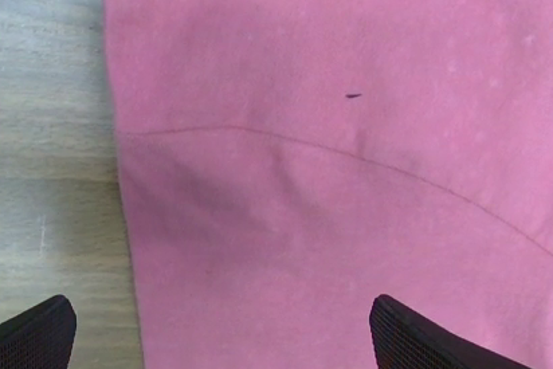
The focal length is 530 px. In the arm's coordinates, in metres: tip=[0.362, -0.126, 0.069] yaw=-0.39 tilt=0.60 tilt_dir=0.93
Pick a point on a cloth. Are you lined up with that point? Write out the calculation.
Cloth: pixel (408, 108)
Where the gripper would land if it went straight down: (200, 251)
Gap right in the image: about 0.078 m
Gap up in the image: about 0.053 m
Image right, in the arm's axes = (cos(yaw), sin(yaw)) = (cos(-0.39), sin(-0.39)) = (0.925, -0.380)
Image up, in the arm's axes = (-sin(yaw), cos(yaw)) = (0.380, 0.925)
Move = gap right * image right + gap up * image up = 0.078 * (0.925, -0.380) + 0.053 * (0.380, 0.925) = (0.092, 0.019) m
Goal = tip + move = (0.362, -0.126) + (0.092, 0.019) = (0.454, -0.107) m
Length of the move = sqrt(0.092^2 + 0.019^2) = 0.094 m
Lined up (within 0.02 m)? 0.094 >= 0.02, so no
